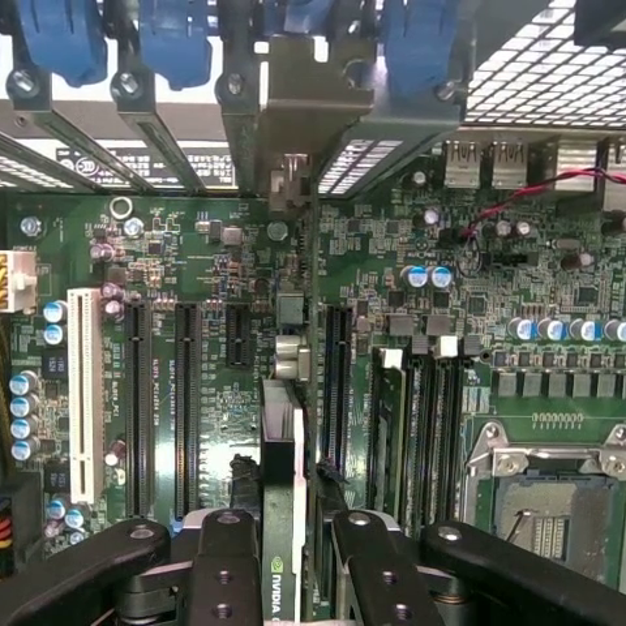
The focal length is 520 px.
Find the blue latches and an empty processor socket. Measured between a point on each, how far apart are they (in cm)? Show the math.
Blue latches: pixel (171, 41), depth ≈ 8.6 cm
Empty processor socket: pixel (548, 509), depth ≈ 21.8 cm
Gap in the image plane ≈ 18.9 cm
Depth gap = 21.8 - 8.6 = 13.2 cm
Distance = √(gap in the image plane² + depth gap²) = √(18.9² + 13.2²) = 23.1 cm
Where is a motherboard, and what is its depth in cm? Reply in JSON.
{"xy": [208, 261], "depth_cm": 21.0}
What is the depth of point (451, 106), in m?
0.099
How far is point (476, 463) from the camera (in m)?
0.217
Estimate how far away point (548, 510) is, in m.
0.218
